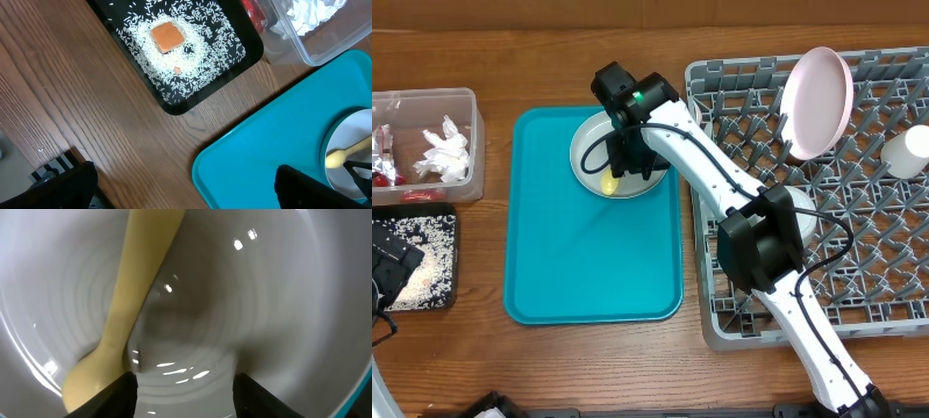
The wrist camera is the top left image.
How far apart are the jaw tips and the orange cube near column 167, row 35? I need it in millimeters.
233 mm
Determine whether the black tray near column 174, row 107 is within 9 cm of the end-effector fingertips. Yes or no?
no
